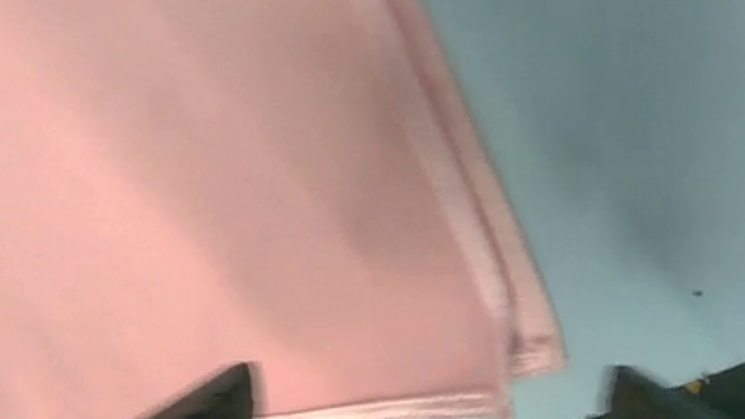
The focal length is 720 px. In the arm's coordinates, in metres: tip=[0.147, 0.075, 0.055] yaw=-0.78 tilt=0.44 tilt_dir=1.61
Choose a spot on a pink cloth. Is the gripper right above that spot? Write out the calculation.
Pink cloth: pixel (164, 144)
Where the gripper would land: (496, 247)
Offset right in the image ≈ -0.099 m
Offset up in the image ≈ 0.018 m
Image right, in the arm's axes = (cos(yaw), sin(yaw)) = (cos(-0.78), sin(-0.78)) = (0.711, -0.703)
Image up, in the arm's axes = (-sin(yaw), cos(yaw)) = (0.703, 0.711)
Move = offset right * image right + offset up * image up = -0.099 * (0.711, -0.703) + 0.018 * (0.703, 0.711) = (-0.058, 0.082) m
New position = tip + move = (0.147, 0.075) + (-0.058, 0.082) = (0.089, 0.157) m
Distance to move = sqrt((-0.058)^2 + 0.082^2) = 0.100 m
Lined up (within 0.02 m)? 0.100 >= 0.02, so no
